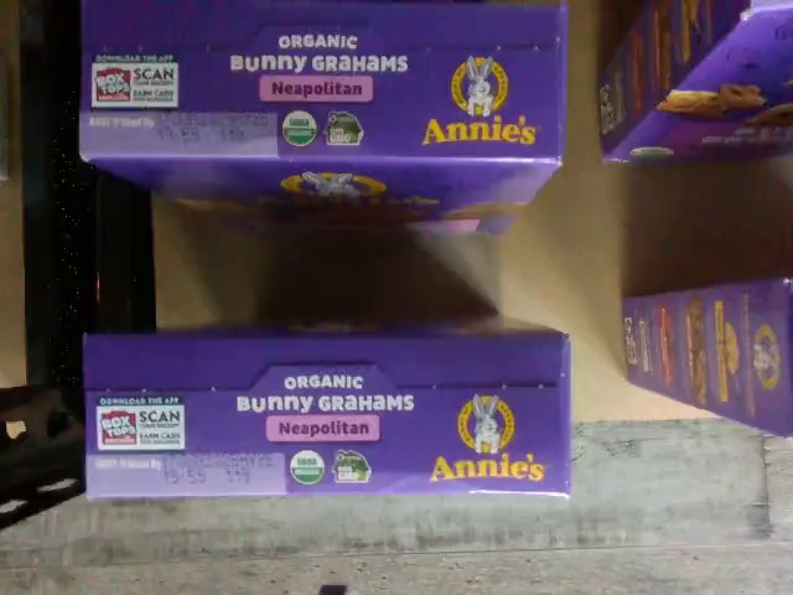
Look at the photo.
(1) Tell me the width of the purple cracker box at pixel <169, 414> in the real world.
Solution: 4.4 cm
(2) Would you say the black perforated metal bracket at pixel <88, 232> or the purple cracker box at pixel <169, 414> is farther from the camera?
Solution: the black perforated metal bracket
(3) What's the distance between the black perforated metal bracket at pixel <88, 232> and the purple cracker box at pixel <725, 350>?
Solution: 28.5 cm
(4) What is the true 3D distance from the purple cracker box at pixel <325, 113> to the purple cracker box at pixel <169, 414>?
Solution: 9.5 cm
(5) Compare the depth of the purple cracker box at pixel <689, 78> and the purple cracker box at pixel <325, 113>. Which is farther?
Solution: the purple cracker box at pixel <689, 78>
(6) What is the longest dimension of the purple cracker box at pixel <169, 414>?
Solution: 13.4 cm
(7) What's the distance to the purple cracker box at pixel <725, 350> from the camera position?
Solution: 25.4 cm
